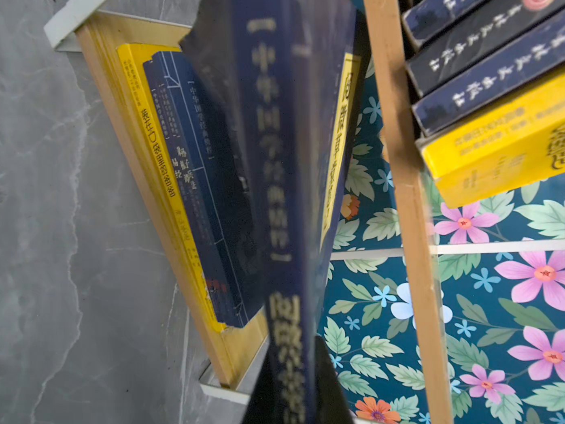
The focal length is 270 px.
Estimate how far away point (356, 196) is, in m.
0.42
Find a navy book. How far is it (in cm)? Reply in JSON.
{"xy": [504, 73], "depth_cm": 8.8}
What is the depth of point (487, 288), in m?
0.39
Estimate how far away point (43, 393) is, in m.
0.16
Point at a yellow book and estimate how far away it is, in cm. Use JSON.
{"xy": [145, 132], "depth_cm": 18.6}
